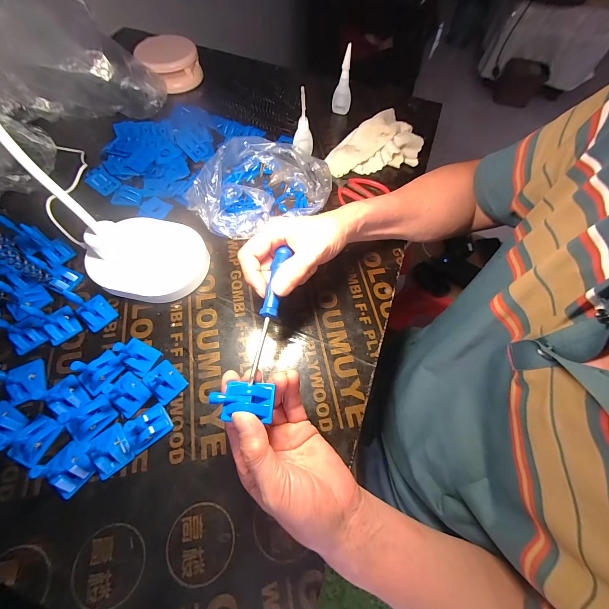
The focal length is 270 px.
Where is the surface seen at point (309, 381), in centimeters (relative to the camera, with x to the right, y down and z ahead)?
(0.7, 9.4, 33.3)

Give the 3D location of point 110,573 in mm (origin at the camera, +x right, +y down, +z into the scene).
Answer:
(-179, 247, 251)

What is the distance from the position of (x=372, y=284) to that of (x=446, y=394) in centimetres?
17.2

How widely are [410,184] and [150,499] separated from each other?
491 millimetres

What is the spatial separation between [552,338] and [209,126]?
60.3cm

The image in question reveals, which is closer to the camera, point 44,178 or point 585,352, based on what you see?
point 585,352

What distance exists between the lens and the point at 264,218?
1.366 feet

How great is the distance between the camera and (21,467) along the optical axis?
28.5cm

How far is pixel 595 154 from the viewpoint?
0.752 ft

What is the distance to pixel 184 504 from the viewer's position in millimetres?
274

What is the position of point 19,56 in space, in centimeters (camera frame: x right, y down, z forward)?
(-43.3, -37.7, 41.5)

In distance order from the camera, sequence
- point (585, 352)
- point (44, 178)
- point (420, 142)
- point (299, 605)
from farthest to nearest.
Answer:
point (420, 142), point (44, 178), point (299, 605), point (585, 352)

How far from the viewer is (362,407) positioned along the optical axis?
12.65 inches

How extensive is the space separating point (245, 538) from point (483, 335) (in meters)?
0.317

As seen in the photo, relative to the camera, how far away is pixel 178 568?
0.832ft

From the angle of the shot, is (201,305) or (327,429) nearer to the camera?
(327,429)

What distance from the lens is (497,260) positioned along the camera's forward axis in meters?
0.339

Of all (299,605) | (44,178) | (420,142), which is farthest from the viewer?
(420,142)

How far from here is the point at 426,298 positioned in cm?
81.1

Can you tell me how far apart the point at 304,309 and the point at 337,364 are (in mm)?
85

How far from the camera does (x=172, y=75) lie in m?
0.551

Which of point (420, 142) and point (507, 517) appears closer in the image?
point (507, 517)

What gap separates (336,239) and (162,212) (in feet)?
0.987
